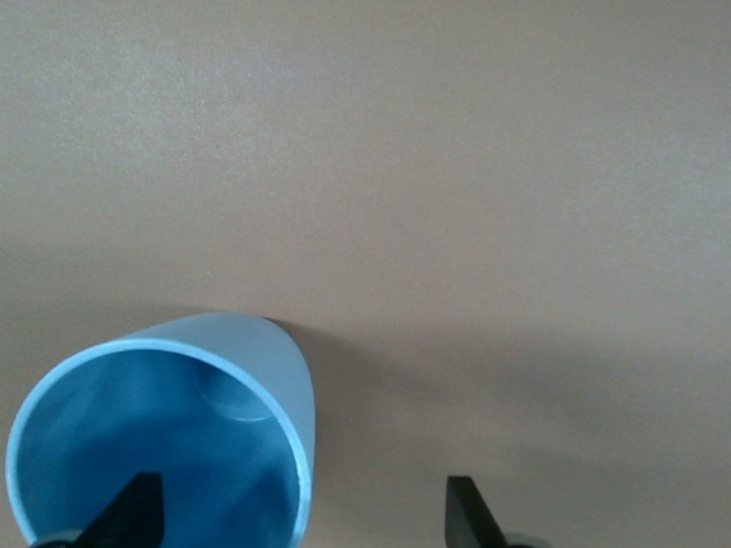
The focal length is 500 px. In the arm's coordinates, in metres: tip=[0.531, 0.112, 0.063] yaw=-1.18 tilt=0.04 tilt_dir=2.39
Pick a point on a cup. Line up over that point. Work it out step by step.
Cup: pixel (173, 447)
Where the gripper would land: (309, 488)
Offset right in the picture ≈ -0.055 m
Offset up in the picture ≈ 0.002 m
Picture right, in the arm's axes = (cos(yaw), sin(yaw)) = (cos(-1.18), sin(-1.18)) = (0.381, -0.925)
Picture up, in the arm's axes = (-sin(yaw), cos(yaw)) = (0.925, 0.381)
Move = offset right × picture right + offset up × picture up = -0.055 × (0.381, -0.925) + 0.002 × (0.925, 0.381) = (-0.019, 0.052) m
Goal = tip + move = (0.531, 0.112) + (-0.019, 0.052) = (0.512, 0.164) m
Distance to move = √((-0.019)² + 0.052²) = 0.055 m
Already lined up (within 0.02 m)? 0.055 ≥ 0.02, so no
